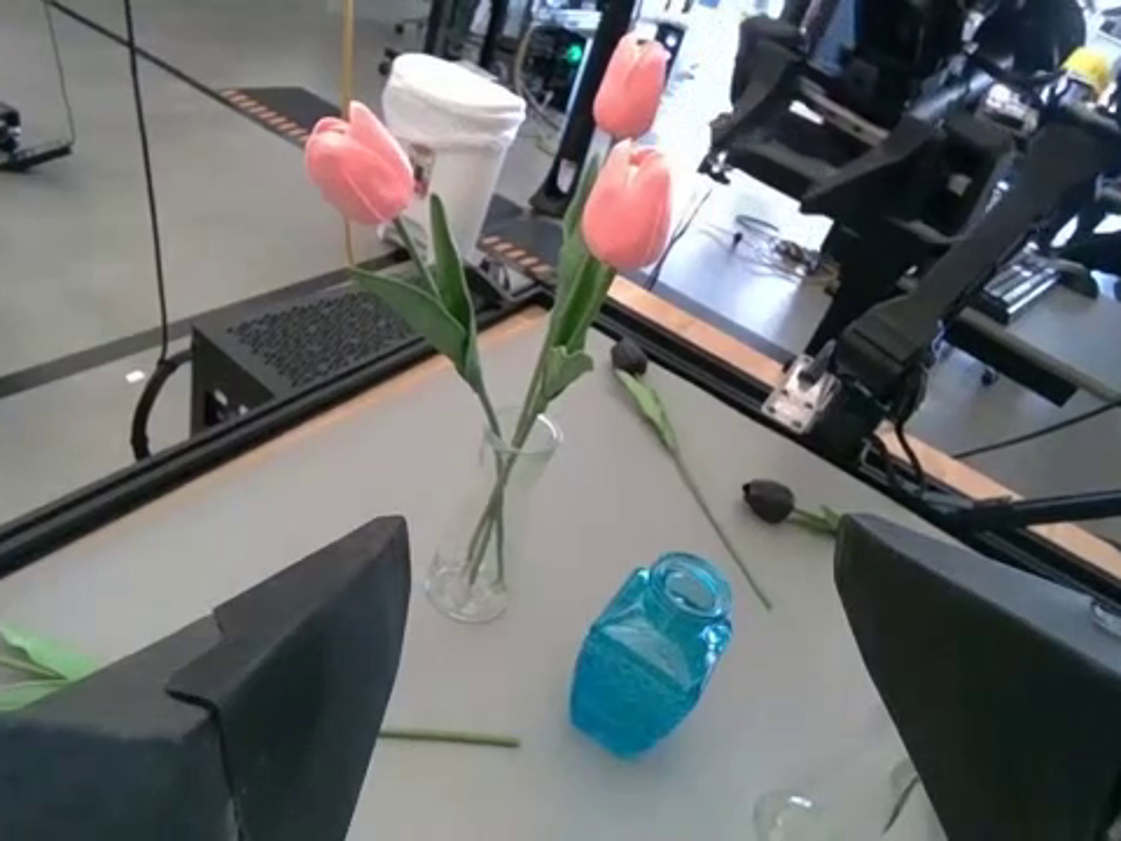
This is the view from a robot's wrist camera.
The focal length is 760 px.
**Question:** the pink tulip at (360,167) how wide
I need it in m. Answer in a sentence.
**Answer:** To fit around the pink tulip at (360,167), the fingers should spread 0.034 meters.

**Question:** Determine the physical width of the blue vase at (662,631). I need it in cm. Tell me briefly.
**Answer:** In reality, the blue vase at (662,631) is 6.4 centimeters wide.

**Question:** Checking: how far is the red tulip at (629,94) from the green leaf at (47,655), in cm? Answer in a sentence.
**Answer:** In the real scene, the red tulip at (629,94) and the green leaf at (47,655) are separated by 40.1 centimeters, point to point.

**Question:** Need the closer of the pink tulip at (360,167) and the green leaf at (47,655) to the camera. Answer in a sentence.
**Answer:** Of the pink tulip at (360,167) and the green leaf at (47,655), nearest the camera position is the pink tulip.

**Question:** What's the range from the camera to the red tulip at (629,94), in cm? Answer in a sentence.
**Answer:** The range from the camera to the red tulip at (629,94) is 35.4 centimeters.

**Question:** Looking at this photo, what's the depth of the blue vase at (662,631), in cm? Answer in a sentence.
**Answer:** Looking through the camera, the blue vase at (662,631) is about 39.2 centimeters away.

